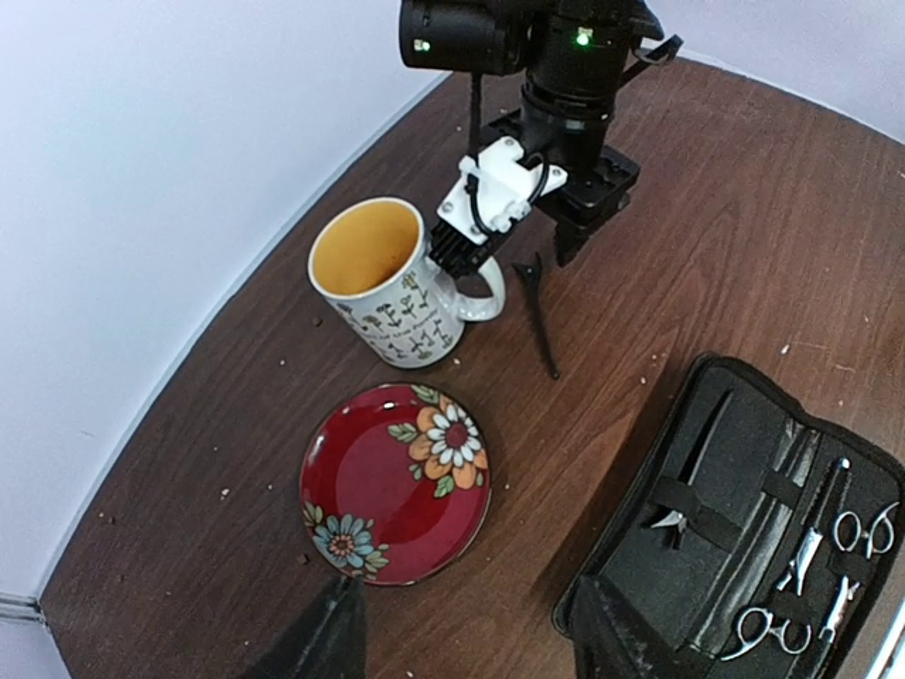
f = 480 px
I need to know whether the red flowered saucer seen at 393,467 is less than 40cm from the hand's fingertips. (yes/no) yes
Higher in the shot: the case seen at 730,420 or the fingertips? the case seen at 730,420
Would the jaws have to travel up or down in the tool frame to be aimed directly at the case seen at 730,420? down
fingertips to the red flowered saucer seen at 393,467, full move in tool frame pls left: 5.9cm, down: 14.3cm, forward: 22.9cm
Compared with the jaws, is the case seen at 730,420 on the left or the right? right
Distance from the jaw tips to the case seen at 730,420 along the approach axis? roughly 18.5cm
